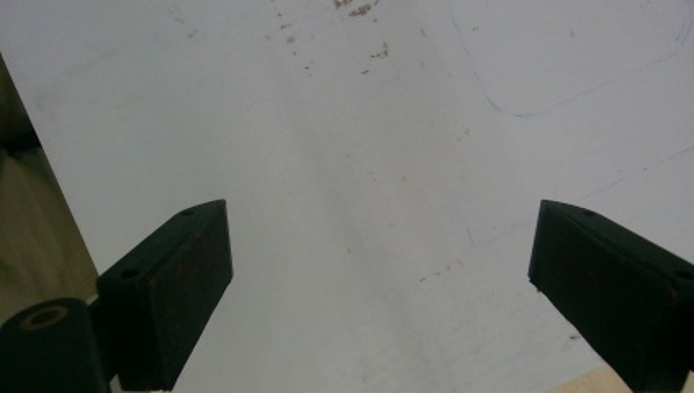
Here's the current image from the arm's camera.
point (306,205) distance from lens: 252 mm
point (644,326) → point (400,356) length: 213 mm
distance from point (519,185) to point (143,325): 260 mm
